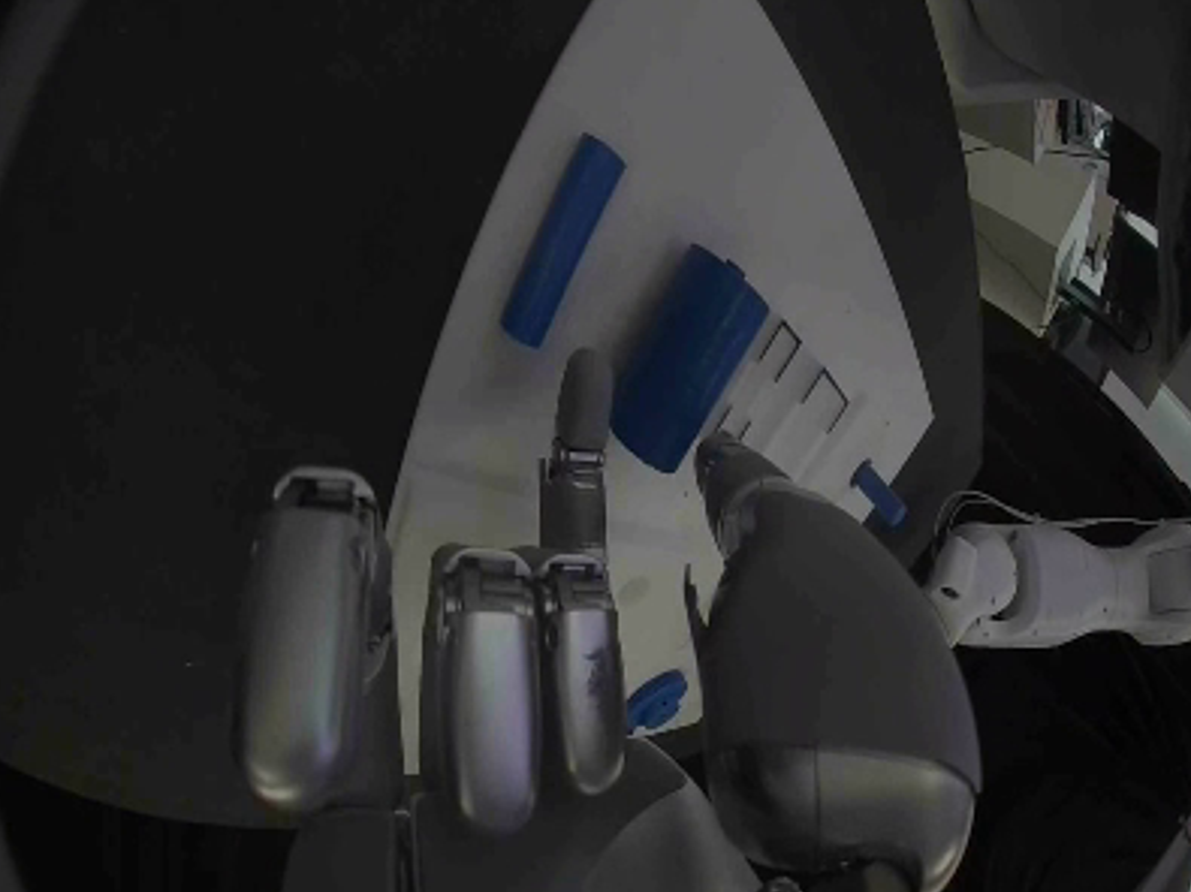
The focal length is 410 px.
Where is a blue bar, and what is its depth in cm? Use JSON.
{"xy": [595, 170], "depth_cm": 9.3}
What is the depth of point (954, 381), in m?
0.308
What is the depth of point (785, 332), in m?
0.160
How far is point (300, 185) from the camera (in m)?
0.075
